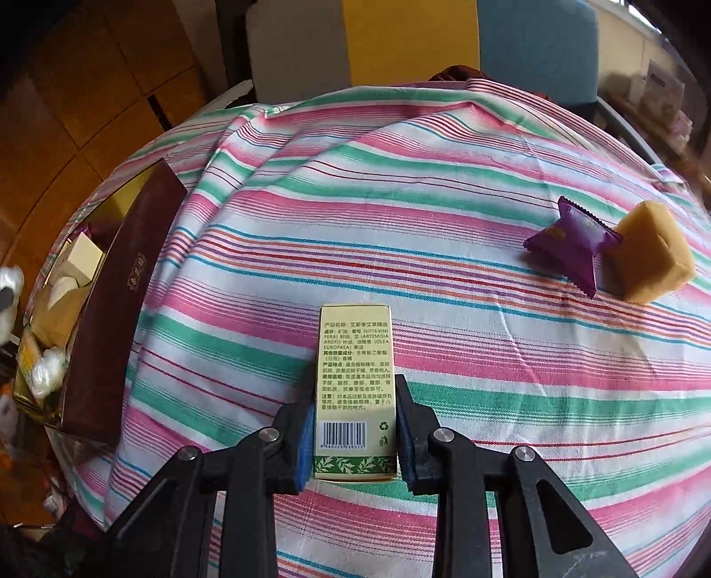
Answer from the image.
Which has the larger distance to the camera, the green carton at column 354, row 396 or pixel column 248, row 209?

pixel column 248, row 209

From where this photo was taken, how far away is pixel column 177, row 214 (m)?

0.241 meters

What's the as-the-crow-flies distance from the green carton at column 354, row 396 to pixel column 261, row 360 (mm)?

70 millimeters

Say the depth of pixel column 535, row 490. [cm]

4.9 centimeters

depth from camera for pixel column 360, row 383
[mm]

104 millimeters

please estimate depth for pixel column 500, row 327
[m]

0.138 meters

